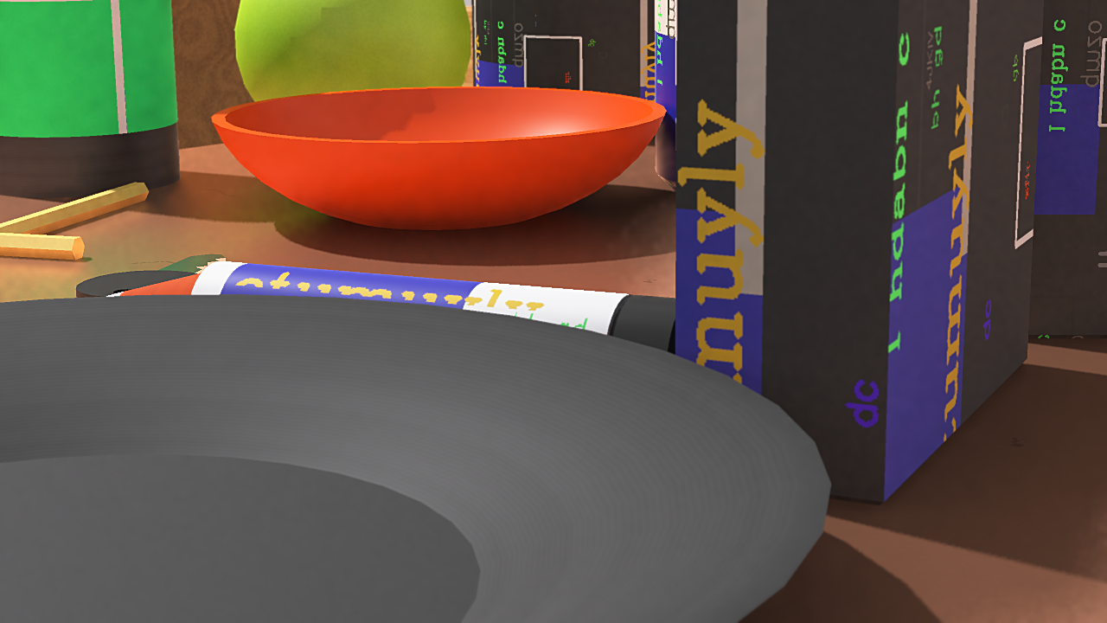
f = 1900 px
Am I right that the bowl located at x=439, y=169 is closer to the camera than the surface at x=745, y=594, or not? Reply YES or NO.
NO

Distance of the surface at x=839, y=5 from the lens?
Relative to the camera, the surface at x=839, y=5 sits at a depth of 0.225 metres.

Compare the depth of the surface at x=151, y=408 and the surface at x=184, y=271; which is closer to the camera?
For the surface at x=151, y=408 versus the surface at x=184, y=271, closer to the camera is the surface at x=151, y=408.

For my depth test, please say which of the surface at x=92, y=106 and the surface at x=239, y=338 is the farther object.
Given the surface at x=92, y=106 and the surface at x=239, y=338, the farther one from the lens is the surface at x=92, y=106.

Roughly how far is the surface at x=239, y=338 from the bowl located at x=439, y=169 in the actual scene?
distance from the surface at x=239, y=338 to the bowl located at x=439, y=169 is roughly 0.132 metres

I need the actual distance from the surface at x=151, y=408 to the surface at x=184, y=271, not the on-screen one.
The segment joining the surface at x=151, y=408 and the surface at x=184, y=271 has a length of 0.118 metres.

